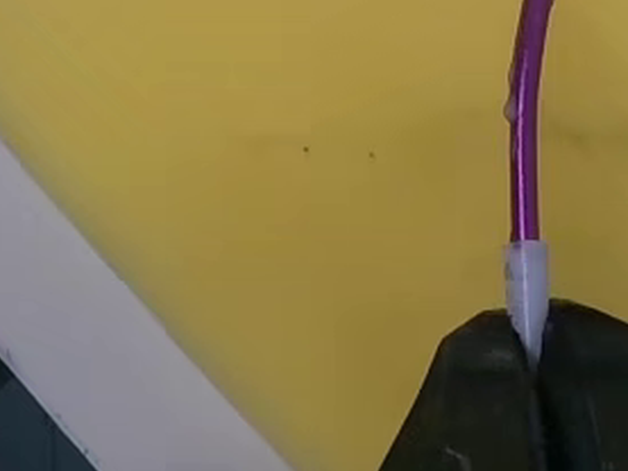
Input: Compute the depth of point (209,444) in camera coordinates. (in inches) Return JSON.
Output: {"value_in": 4.9}
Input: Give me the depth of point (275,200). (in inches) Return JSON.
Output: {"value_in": 4.8}
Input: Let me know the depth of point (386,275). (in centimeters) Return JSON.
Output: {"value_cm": 11.9}
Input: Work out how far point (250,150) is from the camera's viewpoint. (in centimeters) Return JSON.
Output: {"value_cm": 12.4}
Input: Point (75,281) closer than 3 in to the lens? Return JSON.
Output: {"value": false}
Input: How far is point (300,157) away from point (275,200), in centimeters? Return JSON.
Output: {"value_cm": 0.7}
